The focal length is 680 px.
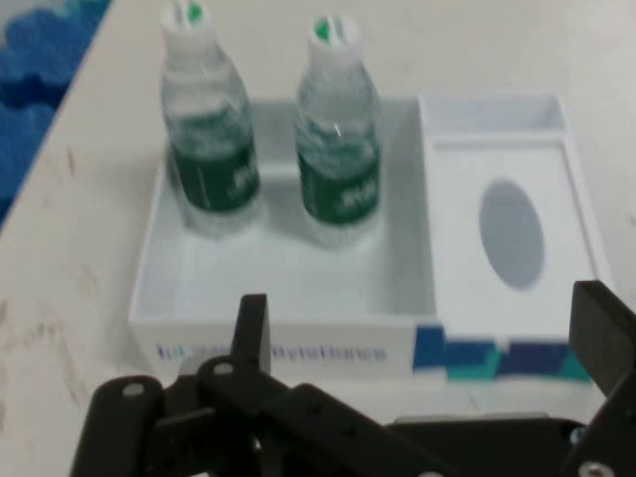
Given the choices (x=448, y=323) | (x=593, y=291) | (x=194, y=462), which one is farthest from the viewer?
(x=448, y=323)

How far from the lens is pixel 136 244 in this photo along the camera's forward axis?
542 mm

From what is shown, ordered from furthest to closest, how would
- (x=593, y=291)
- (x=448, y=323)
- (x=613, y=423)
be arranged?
(x=448, y=323) → (x=593, y=291) → (x=613, y=423)

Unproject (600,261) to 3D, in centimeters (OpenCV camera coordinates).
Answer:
(18.4, 1.5, 45.6)

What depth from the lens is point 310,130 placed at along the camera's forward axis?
1.444ft

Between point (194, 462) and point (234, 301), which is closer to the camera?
point (194, 462)

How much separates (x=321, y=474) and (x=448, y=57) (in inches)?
23.84

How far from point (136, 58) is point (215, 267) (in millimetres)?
279

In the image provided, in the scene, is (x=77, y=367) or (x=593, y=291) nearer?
(x=593, y=291)

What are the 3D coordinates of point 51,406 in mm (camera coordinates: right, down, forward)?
(-179, 113, 463)

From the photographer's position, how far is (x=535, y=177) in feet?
1.644

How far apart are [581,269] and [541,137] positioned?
0.113 meters

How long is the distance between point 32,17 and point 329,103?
512 mm

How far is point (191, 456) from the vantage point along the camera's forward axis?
0.428 feet

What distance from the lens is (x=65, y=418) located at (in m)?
0.457

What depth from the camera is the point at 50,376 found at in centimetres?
47.6

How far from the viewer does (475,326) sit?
16.72 inches

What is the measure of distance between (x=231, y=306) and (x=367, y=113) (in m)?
0.174

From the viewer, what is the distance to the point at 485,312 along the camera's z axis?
431 mm

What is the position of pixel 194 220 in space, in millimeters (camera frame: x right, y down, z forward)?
(-96, -14, 533)

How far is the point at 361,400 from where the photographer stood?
0.459 meters

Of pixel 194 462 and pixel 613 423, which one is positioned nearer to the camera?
pixel 613 423

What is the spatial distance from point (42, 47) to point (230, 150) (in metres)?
0.394
